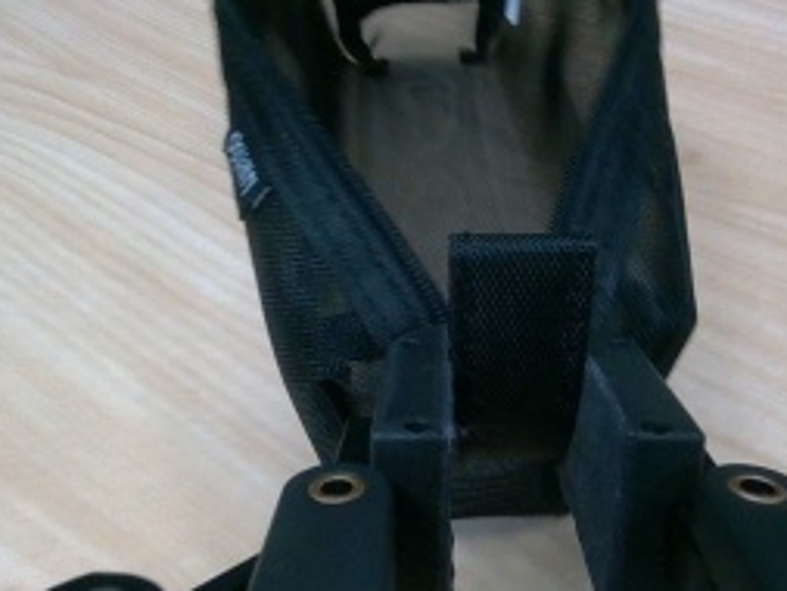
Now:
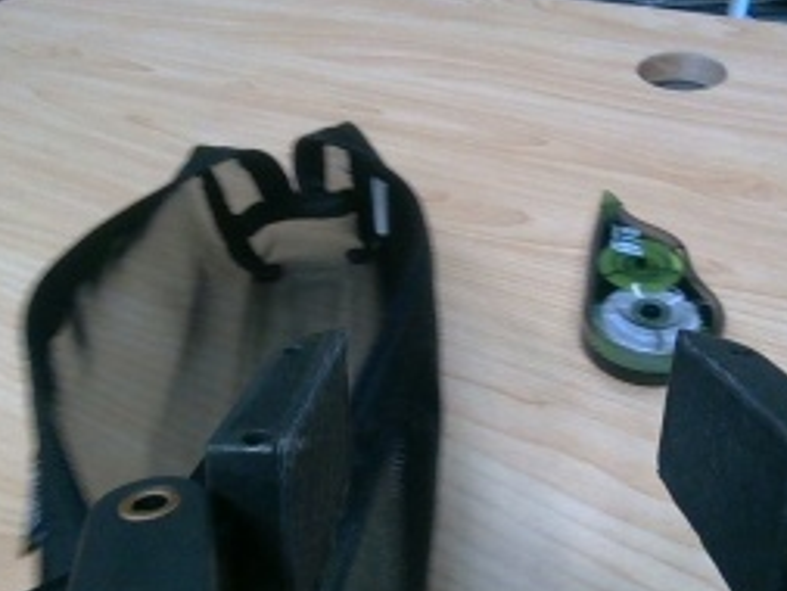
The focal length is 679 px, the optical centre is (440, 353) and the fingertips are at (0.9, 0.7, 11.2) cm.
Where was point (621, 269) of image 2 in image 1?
out of view
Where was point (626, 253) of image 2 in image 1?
out of view
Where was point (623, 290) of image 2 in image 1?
out of view
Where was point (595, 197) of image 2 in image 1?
out of view
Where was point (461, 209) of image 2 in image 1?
[723, 181]
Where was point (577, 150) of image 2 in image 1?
out of view
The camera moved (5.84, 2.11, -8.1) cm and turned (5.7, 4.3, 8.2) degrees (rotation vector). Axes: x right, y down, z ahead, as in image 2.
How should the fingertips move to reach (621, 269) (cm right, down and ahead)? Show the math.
In image 1: out of view, so can't triangulate
Depth ≈ 25.4 cm
Right of the camera = (x - centre x) * depth / focal length = (621 - 440) * 25.4 / 679 = 6.8 cm
Down from the camera = (y - centre y) * depth / focal length = (269 - 353) * 25.4 / 679 = -3.1 cm
Offset = (right, down, depth) - fingertips = (6.8, -3.1, 25.4) - (0.9, 0.7, 11.2) = (5.9, -3.8, 14.2) cm
Between the fingers? no
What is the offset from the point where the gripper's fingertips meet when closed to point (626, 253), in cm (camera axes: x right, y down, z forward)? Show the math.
In image 1: out of view, so can't triangulate
Depth ≈ 25.9 cm
Right of the camera = (x - centre x) * depth / focal length = (626 - 440) * 25.9 / 679 = 7.1 cm
Down from the camera = (y - centre y) * depth / focal length = (253 - 353) * 25.9 / 679 = -3.8 cm
Offset = (right, down, depth) - fingertips = (7.1, -3.8, 25.9) - (0.9, 0.7, 11.2) = (6.2, -4.5, 14.7) cm
Between the fingers? no
